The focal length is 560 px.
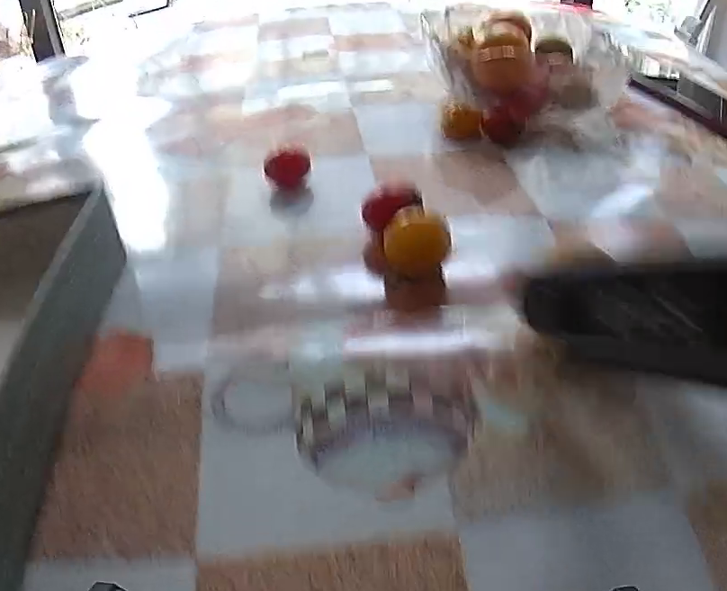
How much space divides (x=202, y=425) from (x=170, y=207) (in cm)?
12.9

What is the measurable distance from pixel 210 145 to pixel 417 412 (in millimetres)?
207

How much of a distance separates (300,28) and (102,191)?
1.188 feet

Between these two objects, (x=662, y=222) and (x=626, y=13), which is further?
(x=626, y=13)

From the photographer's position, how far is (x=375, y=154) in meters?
0.271

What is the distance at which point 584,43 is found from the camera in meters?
0.327

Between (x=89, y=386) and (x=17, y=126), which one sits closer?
(x=89, y=386)

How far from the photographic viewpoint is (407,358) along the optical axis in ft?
0.554

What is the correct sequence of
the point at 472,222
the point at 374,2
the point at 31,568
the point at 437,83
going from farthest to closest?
the point at 374,2 > the point at 437,83 > the point at 472,222 > the point at 31,568

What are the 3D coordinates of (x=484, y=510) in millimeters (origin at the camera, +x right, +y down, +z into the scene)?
(31, 53, 130)

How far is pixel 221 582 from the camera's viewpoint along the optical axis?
0.117 m

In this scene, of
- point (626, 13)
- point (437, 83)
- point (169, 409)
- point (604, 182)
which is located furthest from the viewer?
point (626, 13)

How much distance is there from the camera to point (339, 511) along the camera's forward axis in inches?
5.16

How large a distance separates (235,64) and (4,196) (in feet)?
0.671

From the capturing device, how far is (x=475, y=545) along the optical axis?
0.401 ft

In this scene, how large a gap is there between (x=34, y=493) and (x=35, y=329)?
0.047 m

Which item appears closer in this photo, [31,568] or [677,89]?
[31,568]

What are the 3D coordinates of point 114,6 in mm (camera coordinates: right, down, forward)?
(-1245, -1588, 2421)

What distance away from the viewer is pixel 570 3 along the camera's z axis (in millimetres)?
1672

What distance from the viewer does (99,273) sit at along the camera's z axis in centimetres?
18.7

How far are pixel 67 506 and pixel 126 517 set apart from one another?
0.020 metres

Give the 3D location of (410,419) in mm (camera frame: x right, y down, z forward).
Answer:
(13, 34, 152)

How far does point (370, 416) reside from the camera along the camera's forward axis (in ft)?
0.501
